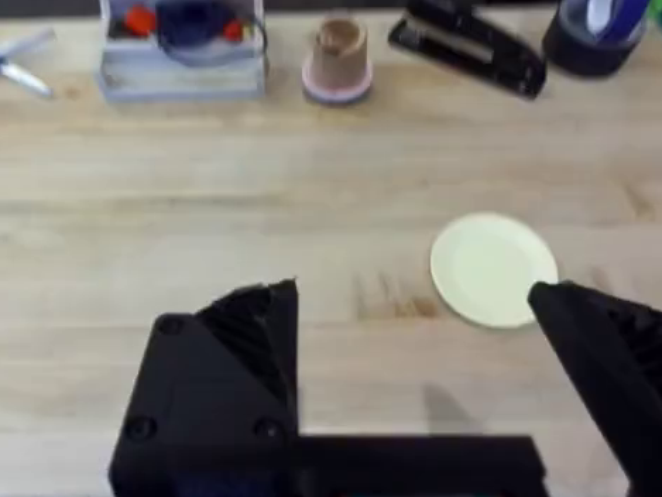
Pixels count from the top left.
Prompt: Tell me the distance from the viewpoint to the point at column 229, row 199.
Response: about 0.516 meters

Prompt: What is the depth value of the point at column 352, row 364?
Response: about 0.445 meters

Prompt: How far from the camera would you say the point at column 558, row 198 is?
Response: about 0.531 meters

